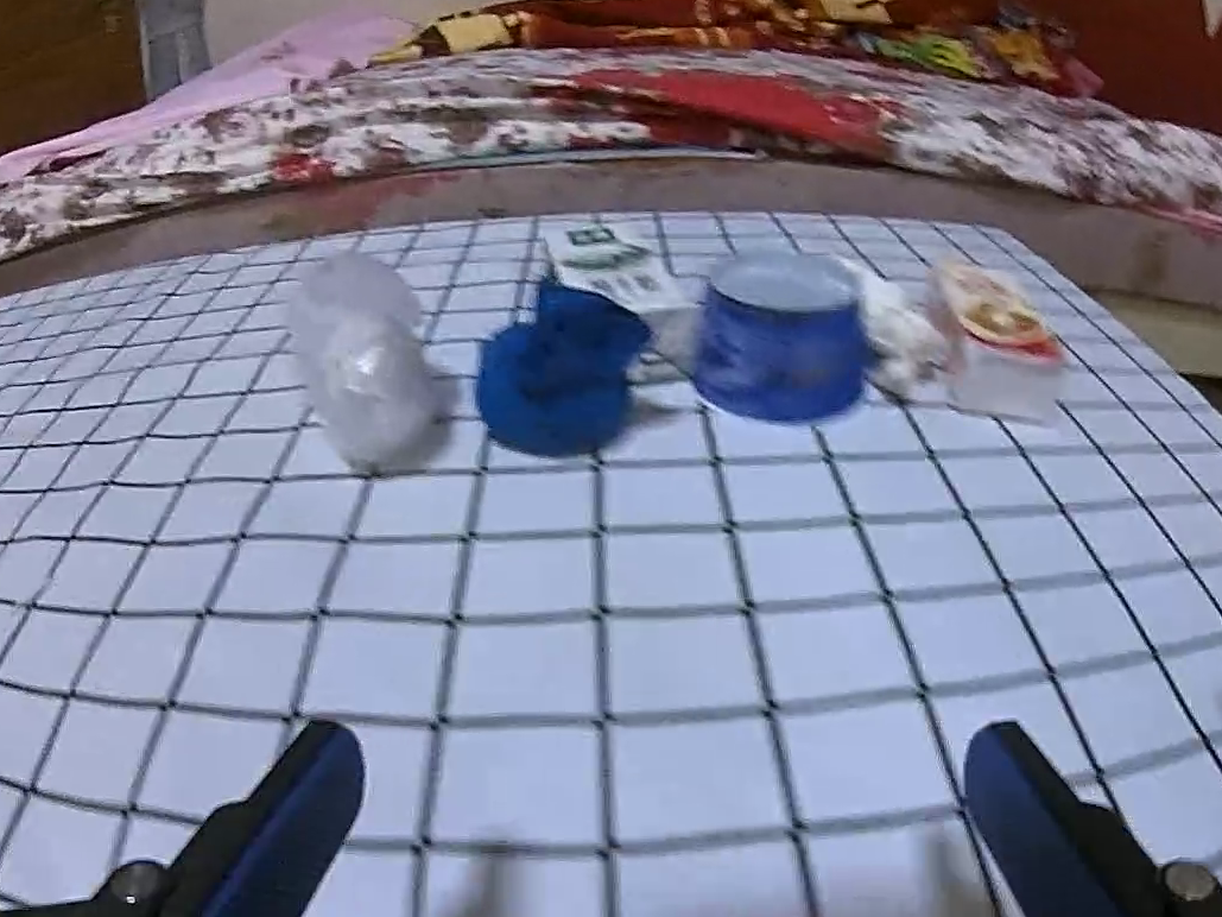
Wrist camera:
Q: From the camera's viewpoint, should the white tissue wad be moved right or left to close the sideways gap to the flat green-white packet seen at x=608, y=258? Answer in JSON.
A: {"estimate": "left"}
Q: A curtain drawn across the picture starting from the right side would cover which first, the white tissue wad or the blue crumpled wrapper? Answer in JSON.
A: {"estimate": "the white tissue wad"}
